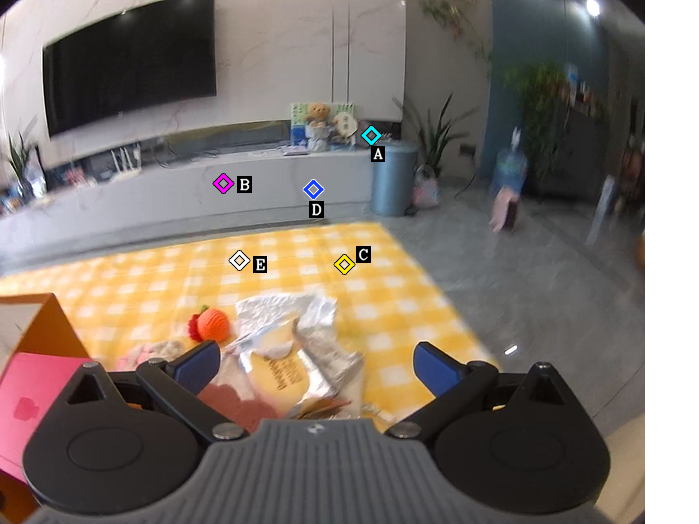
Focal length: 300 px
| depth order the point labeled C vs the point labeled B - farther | The point labeled B. |
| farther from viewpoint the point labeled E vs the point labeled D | The point labeled D. |
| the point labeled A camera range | 1.8m. |
